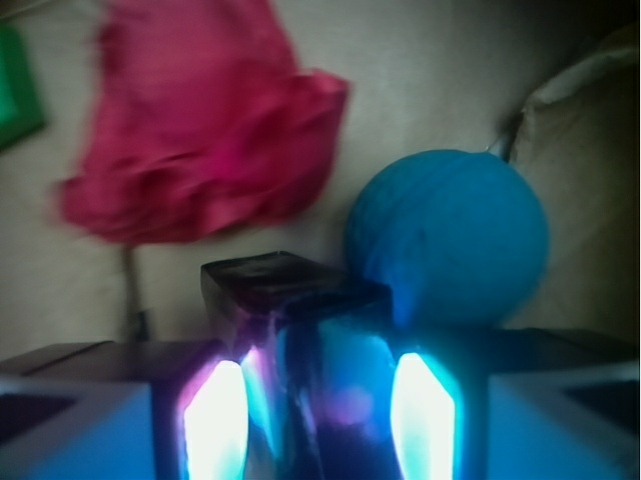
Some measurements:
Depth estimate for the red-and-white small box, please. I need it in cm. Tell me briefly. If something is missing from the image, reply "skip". skip
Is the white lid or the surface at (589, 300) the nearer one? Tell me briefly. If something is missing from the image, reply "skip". skip
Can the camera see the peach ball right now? No
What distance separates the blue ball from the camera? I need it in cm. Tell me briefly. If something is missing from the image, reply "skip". Relative to the camera, the blue ball sits at a depth of 5.3 cm.
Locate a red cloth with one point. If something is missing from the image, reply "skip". (201, 140)
